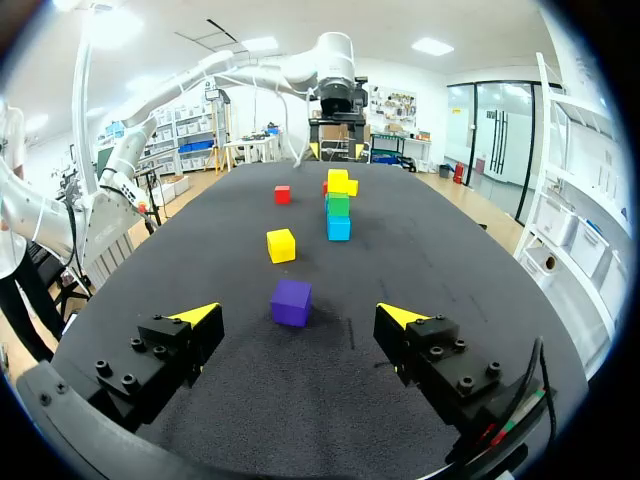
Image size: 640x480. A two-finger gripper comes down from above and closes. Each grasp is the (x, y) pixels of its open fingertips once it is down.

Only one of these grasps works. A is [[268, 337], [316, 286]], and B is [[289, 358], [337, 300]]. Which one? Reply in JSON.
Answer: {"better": "A", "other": "slips"}

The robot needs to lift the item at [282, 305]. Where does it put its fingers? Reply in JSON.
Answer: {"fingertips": [[267, 304], [320, 314]]}

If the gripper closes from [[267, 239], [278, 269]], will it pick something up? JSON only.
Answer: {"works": true}

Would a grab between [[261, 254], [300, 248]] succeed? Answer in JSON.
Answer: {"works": true}

